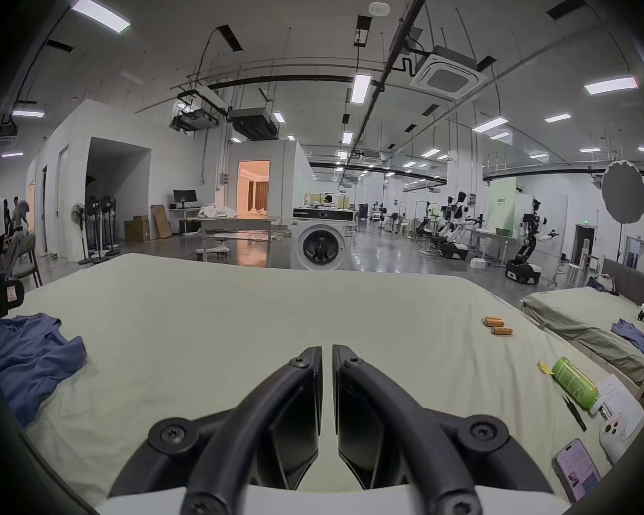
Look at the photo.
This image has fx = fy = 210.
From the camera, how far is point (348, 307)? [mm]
628 mm
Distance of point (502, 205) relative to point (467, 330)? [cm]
532.2 cm
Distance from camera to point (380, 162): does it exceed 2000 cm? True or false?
false
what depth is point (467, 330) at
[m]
0.476 m
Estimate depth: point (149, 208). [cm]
413.0 cm
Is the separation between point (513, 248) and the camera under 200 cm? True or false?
false
